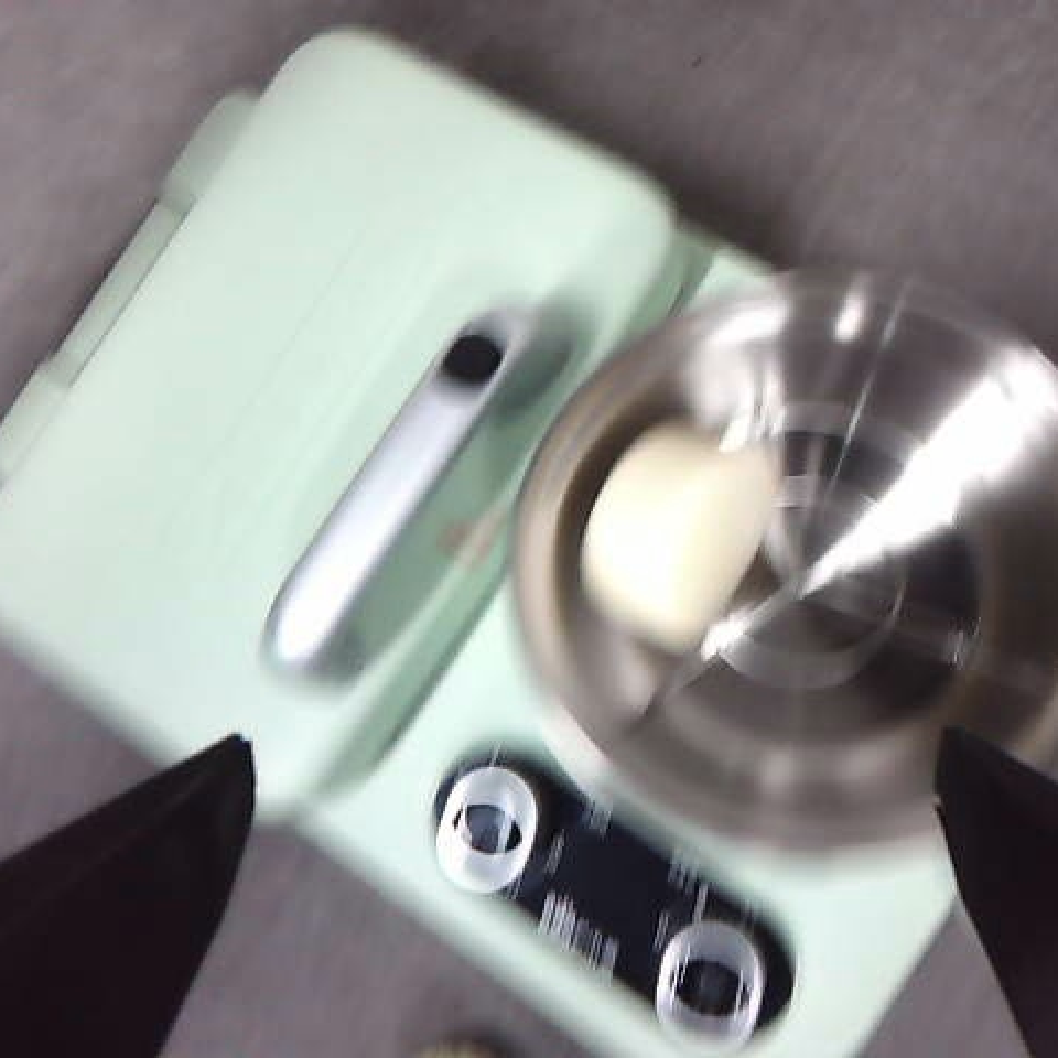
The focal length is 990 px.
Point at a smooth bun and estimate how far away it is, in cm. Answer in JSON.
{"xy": [677, 532], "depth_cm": 25.7}
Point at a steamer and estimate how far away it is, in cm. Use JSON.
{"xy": [1019, 664], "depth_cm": 26.1}
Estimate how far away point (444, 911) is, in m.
0.34
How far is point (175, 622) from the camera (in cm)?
32.6
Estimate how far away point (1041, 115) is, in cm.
39.3
